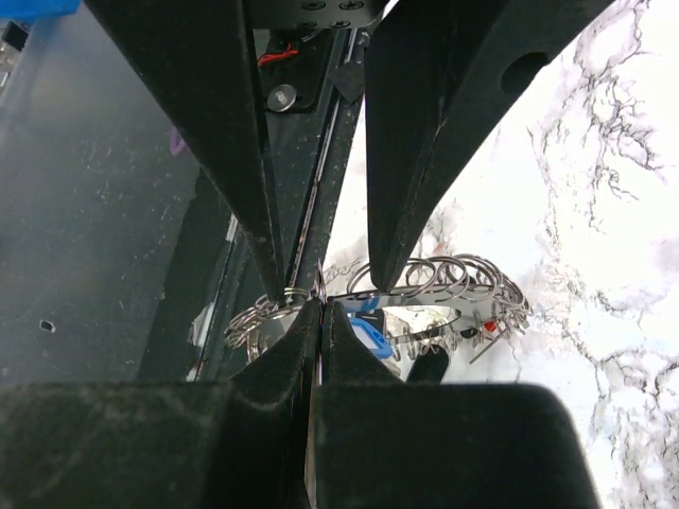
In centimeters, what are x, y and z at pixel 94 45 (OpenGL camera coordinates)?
(-32.2, 27.6, -53.6)

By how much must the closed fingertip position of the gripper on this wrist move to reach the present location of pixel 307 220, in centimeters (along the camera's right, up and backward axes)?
(-2.5, 5.2, -21.4)

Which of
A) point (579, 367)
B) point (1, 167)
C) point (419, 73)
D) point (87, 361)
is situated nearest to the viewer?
point (419, 73)

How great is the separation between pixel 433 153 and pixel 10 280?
0.55 metres

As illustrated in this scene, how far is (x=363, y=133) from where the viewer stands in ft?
1.20

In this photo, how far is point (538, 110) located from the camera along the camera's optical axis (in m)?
0.32

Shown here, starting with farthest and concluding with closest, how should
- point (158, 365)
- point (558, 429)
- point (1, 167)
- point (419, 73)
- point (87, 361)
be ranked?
point (1, 167)
point (87, 361)
point (158, 365)
point (419, 73)
point (558, 429)

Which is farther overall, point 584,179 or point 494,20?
point 584,179

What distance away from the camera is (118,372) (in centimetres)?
38.0

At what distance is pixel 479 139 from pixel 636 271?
0.24 metres

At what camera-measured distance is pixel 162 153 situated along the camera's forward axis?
43.9 cm

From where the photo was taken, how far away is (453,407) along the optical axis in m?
0.03

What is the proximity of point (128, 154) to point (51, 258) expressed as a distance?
142 millimetres

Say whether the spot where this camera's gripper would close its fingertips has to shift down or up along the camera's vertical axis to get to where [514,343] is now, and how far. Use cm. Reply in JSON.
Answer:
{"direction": "down", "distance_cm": 3.9}

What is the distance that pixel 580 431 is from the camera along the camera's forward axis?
10.01 inches

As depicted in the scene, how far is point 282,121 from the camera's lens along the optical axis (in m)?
0.40

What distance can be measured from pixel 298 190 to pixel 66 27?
1.546 ft

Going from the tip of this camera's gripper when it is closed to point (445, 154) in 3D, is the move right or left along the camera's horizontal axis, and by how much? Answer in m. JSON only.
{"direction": "right", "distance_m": 0.028}

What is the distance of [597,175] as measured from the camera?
0.29 metres

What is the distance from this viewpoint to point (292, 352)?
9.7 cm

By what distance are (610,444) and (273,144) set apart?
1.145 feet

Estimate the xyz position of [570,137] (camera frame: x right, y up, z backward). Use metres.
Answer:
(0.169, 0.089, -0.306)

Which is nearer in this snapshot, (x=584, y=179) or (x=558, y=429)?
(x=558, y=429)

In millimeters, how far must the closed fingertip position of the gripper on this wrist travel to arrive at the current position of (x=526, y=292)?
193

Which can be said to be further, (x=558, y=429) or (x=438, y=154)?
(x=438, y=154)

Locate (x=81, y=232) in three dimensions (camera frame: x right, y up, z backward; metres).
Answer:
(-0.284, 0.026, -0.448)

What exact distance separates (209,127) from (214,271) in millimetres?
319
